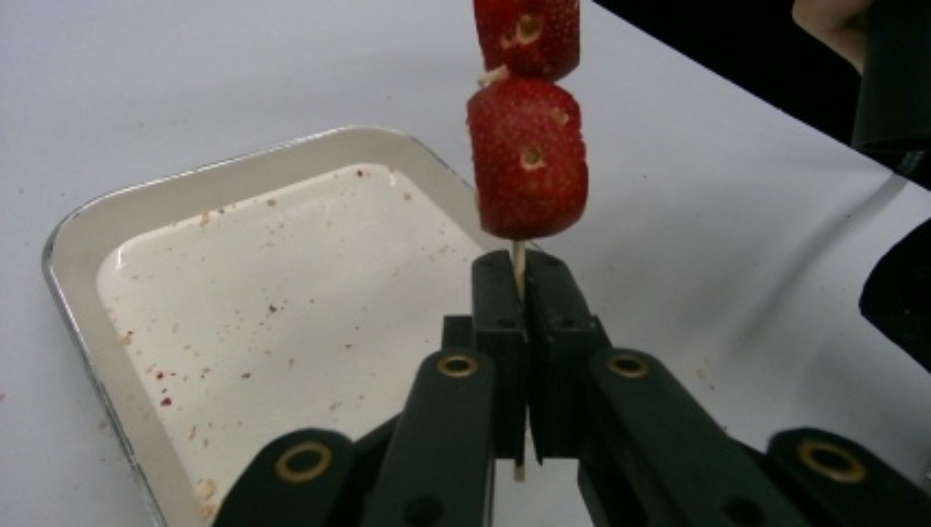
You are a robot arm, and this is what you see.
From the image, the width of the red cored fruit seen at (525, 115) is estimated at 0.019 metres.
